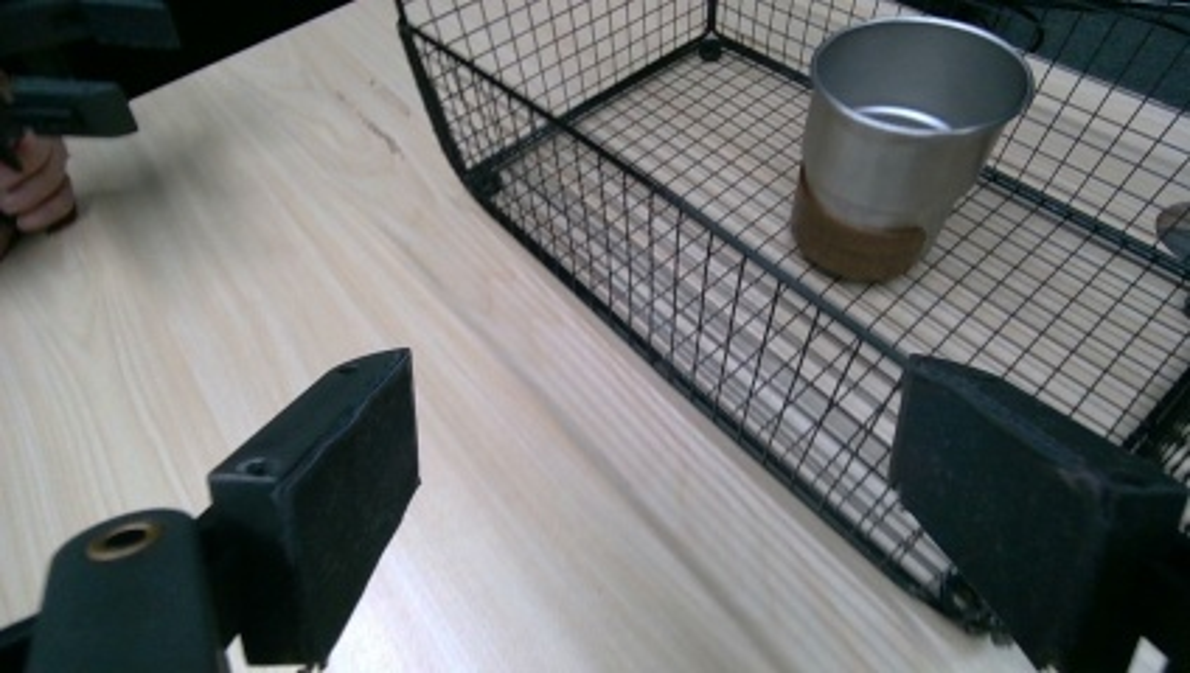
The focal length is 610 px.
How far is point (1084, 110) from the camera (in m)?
0.32
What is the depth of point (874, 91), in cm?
27.4
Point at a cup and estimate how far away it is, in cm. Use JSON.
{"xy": [899, 141], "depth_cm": 21.3}
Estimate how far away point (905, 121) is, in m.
0.28
